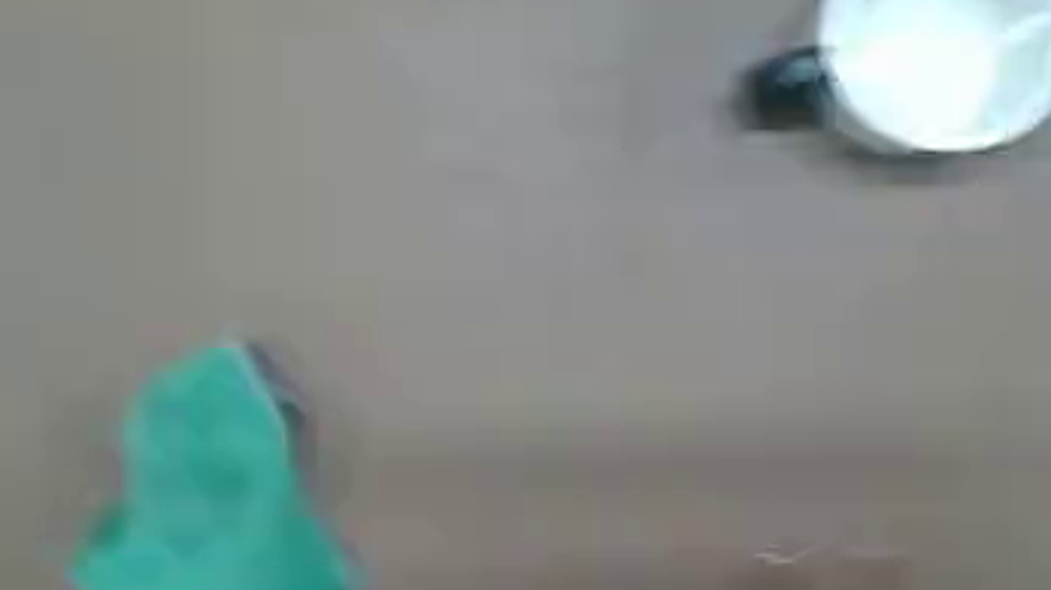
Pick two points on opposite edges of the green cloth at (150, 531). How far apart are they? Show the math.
Real size ≈ 10.8 cm
Opposite edges: (70, 566), (295, 469)
Apparent size = √((295 − 70)² + (566 − 469)²) = 245 px
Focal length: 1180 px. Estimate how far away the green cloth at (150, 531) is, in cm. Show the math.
Distance = focal length × real size / apparent size = 1180 × 10.8 / 245 = 52.0 cm
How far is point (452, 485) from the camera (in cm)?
56.0
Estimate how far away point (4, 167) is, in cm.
54.7
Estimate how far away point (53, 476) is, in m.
0.565
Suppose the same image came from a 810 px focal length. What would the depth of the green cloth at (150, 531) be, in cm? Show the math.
Distance = focal length × real size / apparent size = 810 × 10.8 / 245 = 35.7 cm
